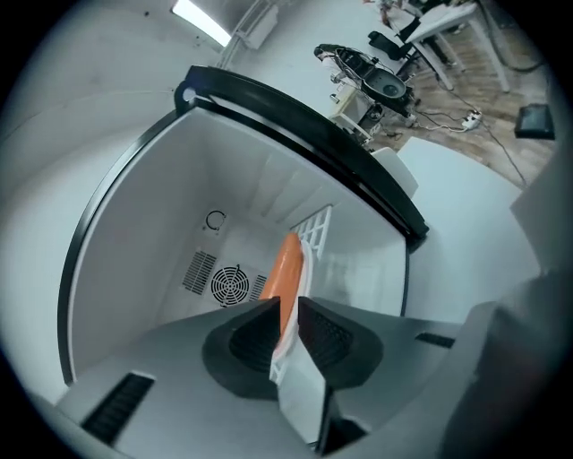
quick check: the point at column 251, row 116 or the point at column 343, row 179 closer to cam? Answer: The point at column 251, row 116
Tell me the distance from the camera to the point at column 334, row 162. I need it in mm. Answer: 166 millimetres
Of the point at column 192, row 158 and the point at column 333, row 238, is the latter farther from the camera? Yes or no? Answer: Yes
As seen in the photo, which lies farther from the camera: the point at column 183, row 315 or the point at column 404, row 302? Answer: The point at column 183, row 315
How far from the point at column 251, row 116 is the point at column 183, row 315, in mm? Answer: 374 millimetres
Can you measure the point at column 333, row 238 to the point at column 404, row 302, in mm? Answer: 195 millimetres
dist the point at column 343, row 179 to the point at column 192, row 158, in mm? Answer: 228 millimetres
